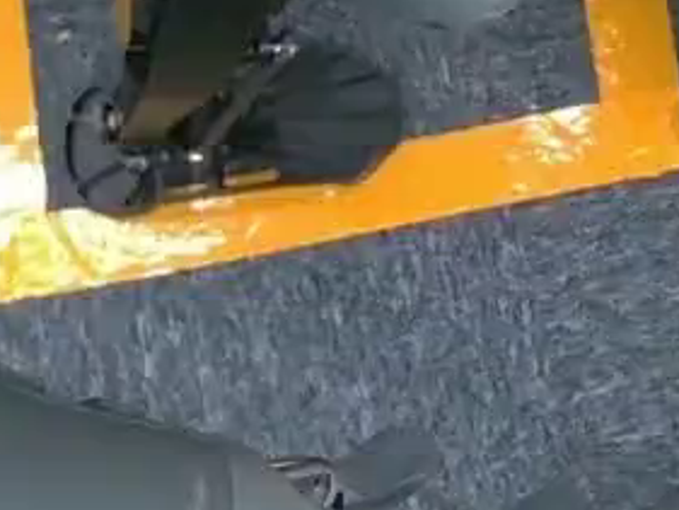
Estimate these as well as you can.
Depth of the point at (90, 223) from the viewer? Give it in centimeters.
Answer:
approx. 82.7cm
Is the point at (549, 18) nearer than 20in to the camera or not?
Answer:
no
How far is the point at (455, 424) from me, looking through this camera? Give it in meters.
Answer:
approx. 0.743m
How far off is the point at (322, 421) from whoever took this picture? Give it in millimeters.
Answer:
approx. 766mm
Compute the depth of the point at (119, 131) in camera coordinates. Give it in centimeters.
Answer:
approx. 73.5cm
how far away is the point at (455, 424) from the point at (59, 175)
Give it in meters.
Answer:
approx. 0.353m
